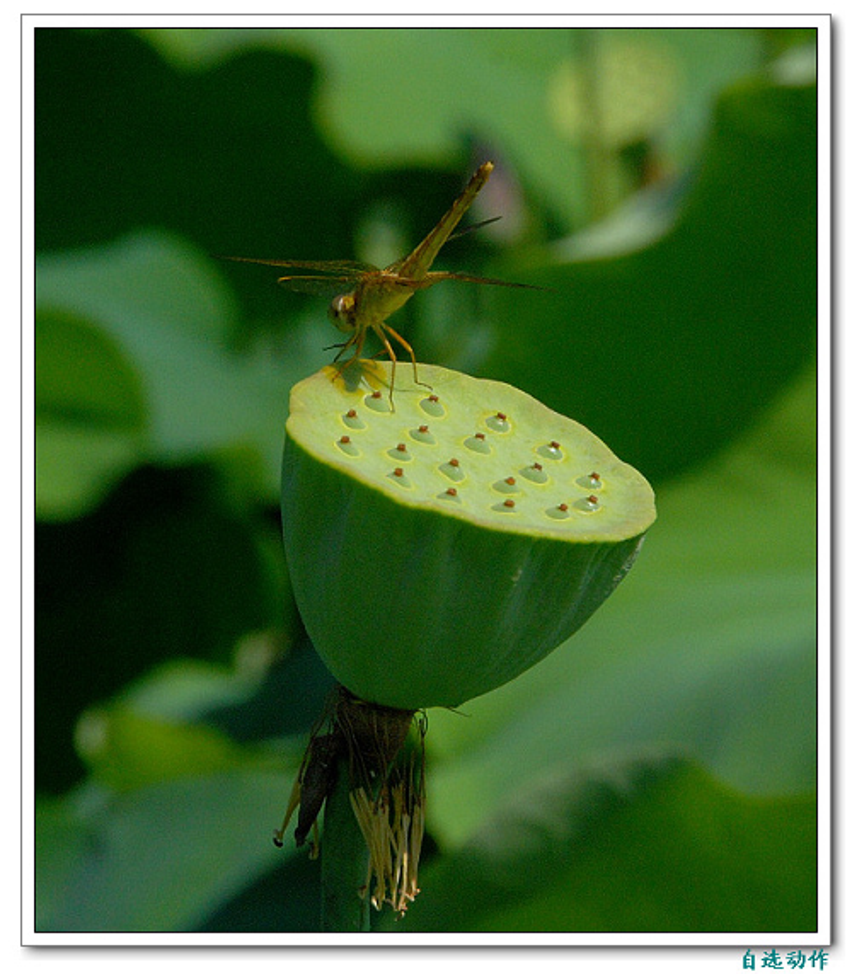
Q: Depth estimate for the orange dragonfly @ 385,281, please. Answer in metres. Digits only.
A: 0.406
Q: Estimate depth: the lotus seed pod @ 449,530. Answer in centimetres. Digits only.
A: 33.9
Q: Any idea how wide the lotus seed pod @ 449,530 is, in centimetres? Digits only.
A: 7.3
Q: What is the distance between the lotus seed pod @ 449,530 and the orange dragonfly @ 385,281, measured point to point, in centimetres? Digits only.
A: 8.9
